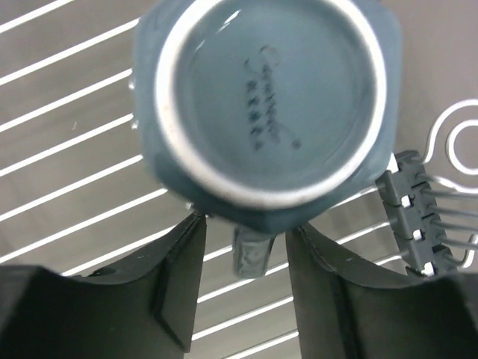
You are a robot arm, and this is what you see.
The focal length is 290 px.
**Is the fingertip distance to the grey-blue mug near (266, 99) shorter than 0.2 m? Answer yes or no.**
Yes

